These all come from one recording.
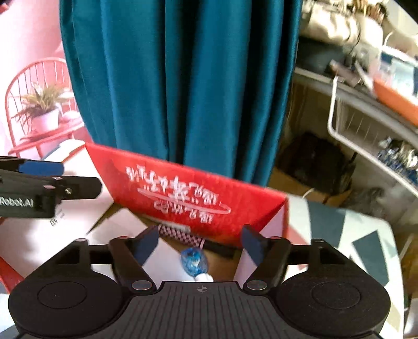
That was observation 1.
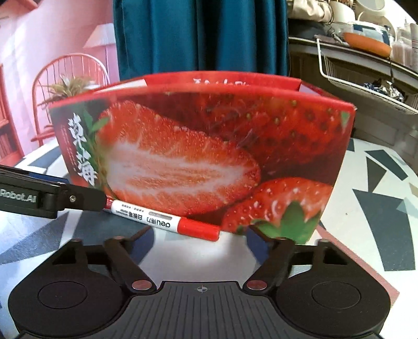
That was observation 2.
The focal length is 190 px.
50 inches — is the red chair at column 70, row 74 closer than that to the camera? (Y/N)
Y
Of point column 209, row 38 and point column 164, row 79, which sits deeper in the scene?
Point column 209, row 38
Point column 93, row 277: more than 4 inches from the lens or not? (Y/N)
N
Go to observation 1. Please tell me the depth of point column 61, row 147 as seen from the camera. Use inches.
Roughly 19.7 inches
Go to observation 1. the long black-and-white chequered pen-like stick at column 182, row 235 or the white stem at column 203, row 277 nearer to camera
The white stem
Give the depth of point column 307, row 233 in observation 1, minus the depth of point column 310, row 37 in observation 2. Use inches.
-4.6 inches
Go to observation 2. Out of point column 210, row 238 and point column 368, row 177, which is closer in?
Point column 210, row 238
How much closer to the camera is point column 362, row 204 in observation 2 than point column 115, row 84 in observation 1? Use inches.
5.5 inches
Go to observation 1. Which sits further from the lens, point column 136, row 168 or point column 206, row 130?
Point column 206, row 130
